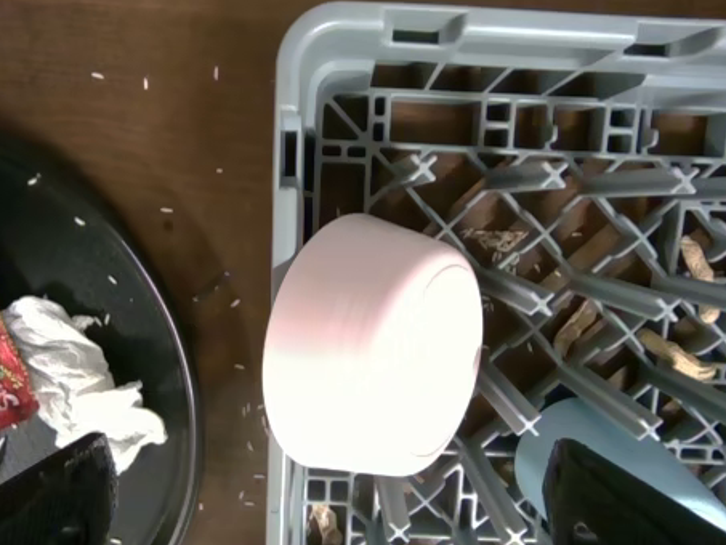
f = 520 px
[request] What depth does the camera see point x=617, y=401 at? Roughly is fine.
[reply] 25 centimeters
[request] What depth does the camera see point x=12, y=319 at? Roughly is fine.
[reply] 29 centimeters
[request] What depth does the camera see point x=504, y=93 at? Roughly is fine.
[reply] 28 centimeters
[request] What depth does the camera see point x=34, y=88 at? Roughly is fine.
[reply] 28 centimeters
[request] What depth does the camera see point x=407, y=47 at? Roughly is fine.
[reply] 22 centimeters
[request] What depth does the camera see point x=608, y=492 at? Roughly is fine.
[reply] 8 centimeters
